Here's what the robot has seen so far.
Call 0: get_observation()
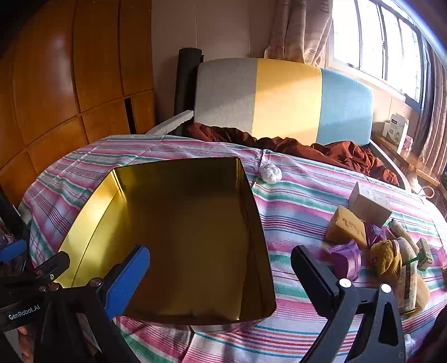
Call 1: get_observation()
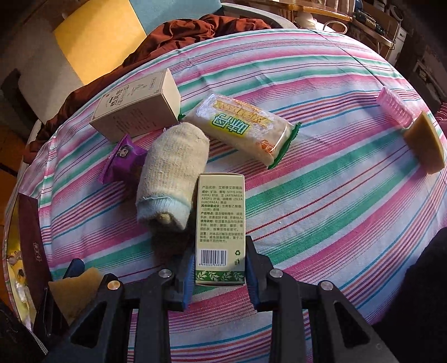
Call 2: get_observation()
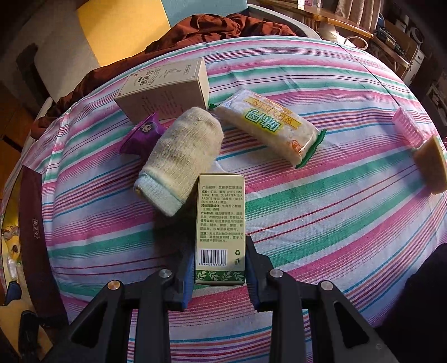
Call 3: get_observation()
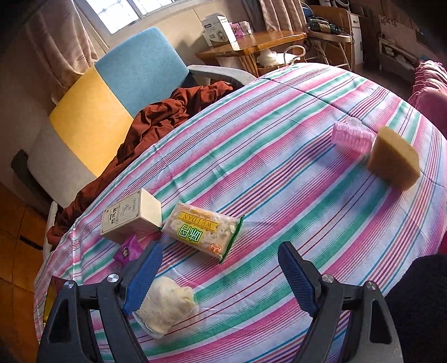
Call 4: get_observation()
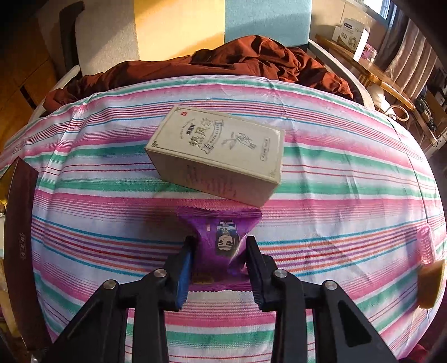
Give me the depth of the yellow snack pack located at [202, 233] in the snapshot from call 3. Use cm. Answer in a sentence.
I'd say 19.3 centimeters.

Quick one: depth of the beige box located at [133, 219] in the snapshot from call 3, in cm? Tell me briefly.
Close to 20.8 centimeters.

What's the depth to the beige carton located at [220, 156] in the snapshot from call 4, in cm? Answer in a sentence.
It's about 10.9 centimeters away.

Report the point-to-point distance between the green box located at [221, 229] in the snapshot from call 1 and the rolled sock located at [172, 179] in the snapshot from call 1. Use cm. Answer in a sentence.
The distance is about 4.2 centimeters.

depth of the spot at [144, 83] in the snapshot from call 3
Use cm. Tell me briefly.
Looks like 65.0 centimeters.

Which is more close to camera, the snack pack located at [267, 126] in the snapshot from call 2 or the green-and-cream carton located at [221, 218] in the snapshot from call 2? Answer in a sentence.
The green-and-cream carton is in front.

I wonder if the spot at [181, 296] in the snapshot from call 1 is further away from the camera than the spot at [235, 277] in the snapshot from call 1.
nope

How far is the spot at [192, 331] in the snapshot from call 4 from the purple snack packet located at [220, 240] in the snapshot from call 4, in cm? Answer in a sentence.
It comes to 8.5 centimeters.

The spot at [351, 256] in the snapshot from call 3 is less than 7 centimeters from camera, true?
nope

